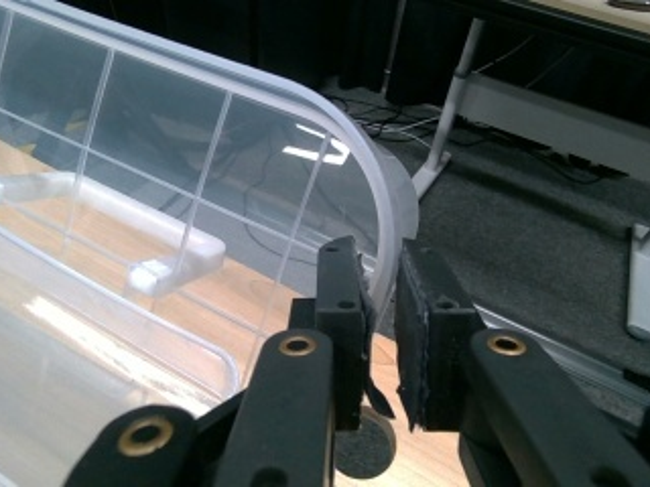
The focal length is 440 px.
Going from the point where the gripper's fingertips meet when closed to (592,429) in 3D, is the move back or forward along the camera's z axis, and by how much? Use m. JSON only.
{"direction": "back", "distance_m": 0.060}

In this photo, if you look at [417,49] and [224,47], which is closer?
[224,47]

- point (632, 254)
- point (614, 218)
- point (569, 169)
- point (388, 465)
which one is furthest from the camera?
point (569, 169)

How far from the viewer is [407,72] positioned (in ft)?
6.110

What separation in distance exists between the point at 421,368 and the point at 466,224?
1.462m

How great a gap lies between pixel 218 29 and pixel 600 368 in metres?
1.446

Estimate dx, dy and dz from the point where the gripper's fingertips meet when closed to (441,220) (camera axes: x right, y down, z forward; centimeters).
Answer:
(38.0, -8.5, 135.8)

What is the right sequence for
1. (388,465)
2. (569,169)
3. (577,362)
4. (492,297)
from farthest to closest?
(569,169) → (492,297) → (577,362) → (388,465)

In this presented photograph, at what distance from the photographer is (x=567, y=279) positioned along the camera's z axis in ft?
4.369

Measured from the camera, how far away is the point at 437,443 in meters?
0.302

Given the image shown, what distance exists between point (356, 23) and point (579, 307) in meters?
1.366

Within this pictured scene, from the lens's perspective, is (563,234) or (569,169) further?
(569,169)

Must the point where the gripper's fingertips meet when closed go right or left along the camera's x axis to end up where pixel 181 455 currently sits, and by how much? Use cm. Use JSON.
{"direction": "left", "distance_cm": 3.0}

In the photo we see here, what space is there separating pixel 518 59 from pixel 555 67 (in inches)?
5.01

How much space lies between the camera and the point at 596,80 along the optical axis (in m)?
1.475

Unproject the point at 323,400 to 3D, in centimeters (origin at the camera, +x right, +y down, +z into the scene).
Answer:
(0.0, 2.1, 5.9)

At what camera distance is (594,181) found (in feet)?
5.550

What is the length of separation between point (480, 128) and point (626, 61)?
1.187 m

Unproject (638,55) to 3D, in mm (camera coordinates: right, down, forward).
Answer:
(514, -308, 700)

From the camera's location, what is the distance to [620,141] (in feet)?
4.168

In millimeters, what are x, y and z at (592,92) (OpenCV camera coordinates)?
(935, -530, 1502)

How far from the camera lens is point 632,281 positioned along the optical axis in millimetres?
1305

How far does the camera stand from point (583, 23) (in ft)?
2.347

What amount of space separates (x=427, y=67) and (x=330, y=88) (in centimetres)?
44.5

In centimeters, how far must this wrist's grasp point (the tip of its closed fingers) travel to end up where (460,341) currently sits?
3.9

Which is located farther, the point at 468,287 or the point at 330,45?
the point at 330,45

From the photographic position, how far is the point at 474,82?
1.376 meters
